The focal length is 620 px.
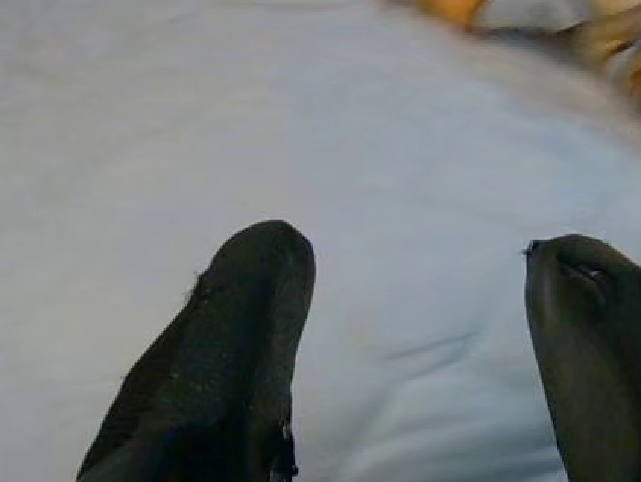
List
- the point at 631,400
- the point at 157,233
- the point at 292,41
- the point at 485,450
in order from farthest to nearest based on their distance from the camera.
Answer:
1. the point at 292,41
2. the point at 157,233
3. the point at 485,450
4. the point at 631,400

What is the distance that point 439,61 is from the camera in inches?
19.43

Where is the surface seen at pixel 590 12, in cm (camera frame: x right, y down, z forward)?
(17.2, -14.6, 37.6)

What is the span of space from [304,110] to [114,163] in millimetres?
159

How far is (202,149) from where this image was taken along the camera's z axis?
1.605 feet

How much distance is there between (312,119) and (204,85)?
0.480 ft

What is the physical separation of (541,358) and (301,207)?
0.315m

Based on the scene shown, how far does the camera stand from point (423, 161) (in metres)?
0.407

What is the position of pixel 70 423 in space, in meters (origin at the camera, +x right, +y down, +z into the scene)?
(-0.131, 0.095, 0.338)

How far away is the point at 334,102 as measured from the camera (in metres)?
0.493

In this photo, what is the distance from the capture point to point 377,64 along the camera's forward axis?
520 mm

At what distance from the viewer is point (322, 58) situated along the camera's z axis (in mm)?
557

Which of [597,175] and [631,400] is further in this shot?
[597,175]

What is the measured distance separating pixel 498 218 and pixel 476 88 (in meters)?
0.140

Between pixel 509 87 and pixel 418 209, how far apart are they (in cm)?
13.8

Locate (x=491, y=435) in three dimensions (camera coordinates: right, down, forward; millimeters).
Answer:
(86, 98, 309)

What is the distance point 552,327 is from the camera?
0.090 m

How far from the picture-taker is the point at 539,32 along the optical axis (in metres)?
0.452

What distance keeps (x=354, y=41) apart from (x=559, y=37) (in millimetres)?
200

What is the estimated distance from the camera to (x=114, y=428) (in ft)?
0.214

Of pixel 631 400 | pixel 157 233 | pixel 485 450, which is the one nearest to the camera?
pixel 631 400

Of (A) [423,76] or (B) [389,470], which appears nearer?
(B) [389,470]
